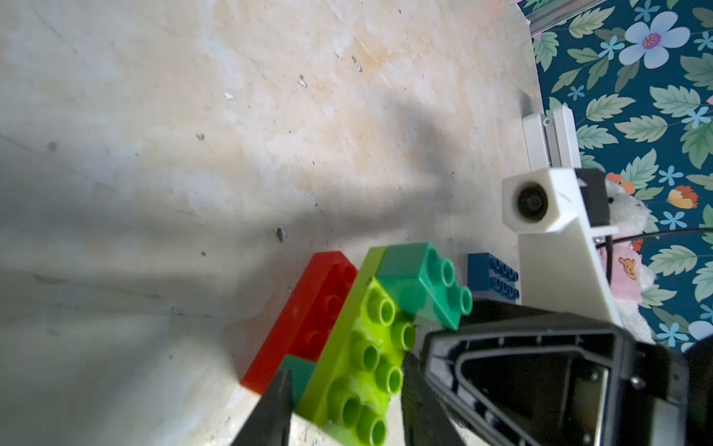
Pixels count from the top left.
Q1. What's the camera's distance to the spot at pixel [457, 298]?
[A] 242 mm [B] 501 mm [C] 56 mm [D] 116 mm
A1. D

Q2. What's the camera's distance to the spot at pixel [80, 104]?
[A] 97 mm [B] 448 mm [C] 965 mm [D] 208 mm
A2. A

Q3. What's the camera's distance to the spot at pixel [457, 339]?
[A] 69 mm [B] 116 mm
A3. B

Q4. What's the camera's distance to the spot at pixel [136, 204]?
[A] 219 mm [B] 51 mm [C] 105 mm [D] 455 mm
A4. C

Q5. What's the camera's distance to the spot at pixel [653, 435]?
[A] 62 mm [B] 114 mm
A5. B

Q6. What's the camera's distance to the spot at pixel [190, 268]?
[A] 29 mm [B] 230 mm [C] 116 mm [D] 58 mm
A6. C

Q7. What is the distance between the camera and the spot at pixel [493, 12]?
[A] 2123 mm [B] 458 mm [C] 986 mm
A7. B

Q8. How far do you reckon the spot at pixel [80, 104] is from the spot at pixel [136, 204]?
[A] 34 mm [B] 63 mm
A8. A

